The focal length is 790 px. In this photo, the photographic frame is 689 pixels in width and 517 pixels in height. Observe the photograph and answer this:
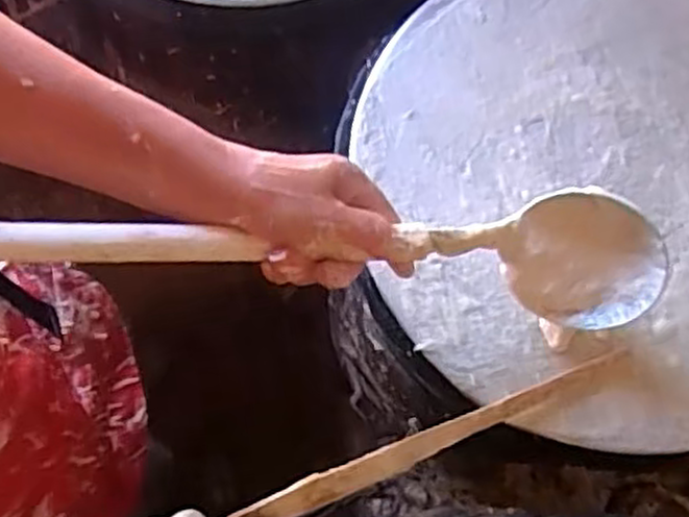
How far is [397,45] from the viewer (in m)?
0.597

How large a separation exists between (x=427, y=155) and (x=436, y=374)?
15.4 cm

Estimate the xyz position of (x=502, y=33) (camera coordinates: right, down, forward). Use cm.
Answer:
(12.0, -17.1, 60.4)

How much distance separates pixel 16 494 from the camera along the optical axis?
53.0 cm

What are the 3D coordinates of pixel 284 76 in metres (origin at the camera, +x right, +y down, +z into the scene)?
(-0.056, -0.168, 0.722)

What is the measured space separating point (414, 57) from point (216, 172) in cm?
25.3

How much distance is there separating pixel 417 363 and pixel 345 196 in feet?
0.546

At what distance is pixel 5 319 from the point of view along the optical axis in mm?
521

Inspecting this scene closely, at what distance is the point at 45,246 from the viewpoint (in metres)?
0.378

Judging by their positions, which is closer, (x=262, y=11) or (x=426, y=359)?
(x=426, y=359)

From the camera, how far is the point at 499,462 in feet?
3.145

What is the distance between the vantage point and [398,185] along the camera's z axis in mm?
563

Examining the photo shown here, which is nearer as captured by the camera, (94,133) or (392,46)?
(94,133)

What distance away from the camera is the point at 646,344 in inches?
21.17

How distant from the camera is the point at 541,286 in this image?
19.77 inches

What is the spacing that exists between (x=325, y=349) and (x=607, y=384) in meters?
0.784

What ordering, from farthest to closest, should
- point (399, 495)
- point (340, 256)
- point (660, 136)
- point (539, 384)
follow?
1. point (399, 495)
2. point (660, 136)
3. point (539, 384)
4. point (340, 256)

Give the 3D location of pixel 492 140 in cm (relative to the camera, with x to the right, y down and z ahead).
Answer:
(10.6, -8.5, 56.9)

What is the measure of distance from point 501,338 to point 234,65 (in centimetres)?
35.6

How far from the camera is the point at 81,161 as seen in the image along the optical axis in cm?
39.4

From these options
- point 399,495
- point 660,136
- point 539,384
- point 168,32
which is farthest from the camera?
point 399,495

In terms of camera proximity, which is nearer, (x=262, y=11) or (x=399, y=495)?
(x=262, y=11)

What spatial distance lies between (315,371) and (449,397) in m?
0.750
